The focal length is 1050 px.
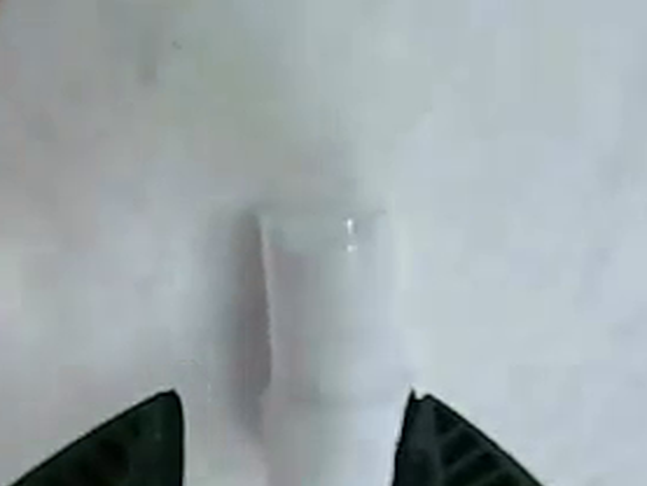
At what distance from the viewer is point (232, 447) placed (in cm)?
17.2

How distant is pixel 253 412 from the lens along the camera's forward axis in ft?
0.56

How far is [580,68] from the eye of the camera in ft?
0.55

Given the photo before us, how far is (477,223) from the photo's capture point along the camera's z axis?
16.9cm

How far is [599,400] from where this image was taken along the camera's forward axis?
177 millimetres

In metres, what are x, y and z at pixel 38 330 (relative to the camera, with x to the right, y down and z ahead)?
(-0.045, 0.014, 0.164)

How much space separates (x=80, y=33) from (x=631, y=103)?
8.5 centimetres

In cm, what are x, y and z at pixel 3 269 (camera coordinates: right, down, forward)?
(-5.0, 0.4, 16.1)

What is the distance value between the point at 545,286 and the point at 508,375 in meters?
0.02

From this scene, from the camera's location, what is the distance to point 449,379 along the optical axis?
0.17 m

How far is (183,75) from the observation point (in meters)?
0.16

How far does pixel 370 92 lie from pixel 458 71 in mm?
14

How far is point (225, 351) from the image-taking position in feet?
0.55

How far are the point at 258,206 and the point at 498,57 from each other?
43mm

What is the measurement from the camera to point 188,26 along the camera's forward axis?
0.16 m

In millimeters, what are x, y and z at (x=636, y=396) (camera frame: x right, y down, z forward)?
(52, 26, 177)

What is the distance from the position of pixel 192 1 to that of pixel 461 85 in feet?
0.14

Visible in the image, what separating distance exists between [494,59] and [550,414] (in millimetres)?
59
